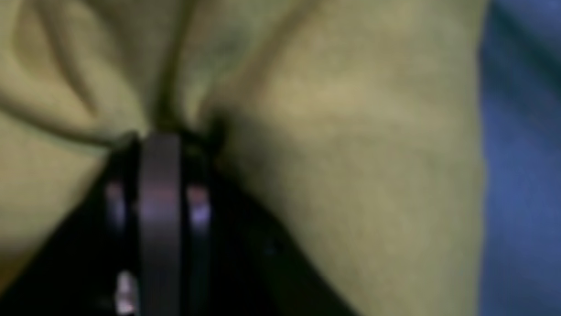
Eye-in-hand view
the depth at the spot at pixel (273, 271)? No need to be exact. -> 0.08 metres
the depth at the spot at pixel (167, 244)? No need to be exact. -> 0.09 metres
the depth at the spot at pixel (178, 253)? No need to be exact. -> 0.09 metres
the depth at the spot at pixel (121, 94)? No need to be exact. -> 0.12 metres
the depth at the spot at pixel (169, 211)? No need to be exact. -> 0.09 metres
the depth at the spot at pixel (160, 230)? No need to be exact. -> 0.09 metres
